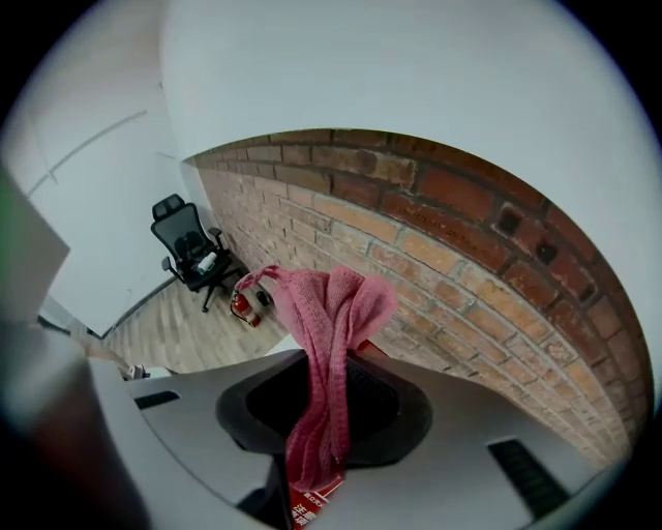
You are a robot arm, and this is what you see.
checking depth order, the pink cloth near (332, 342) or the spot at (250, 231) nearer the camera?
the pink cloth near (332, 342)
What's the z-distance of the spot at (231, 158) from the camera?
59.6 centimeters
how far between the spot at (250, 231) and the pink cloth near (332, 342)
100.8 centimeters
what is distance of the spot at (358, 184) to the camera
28.4 centimeters
Estimate the distance from the camera to the spot at (302, 341).
9.4 centimeters
Depth estimate for the spot at (451, 227), please.
20.7 centimeters
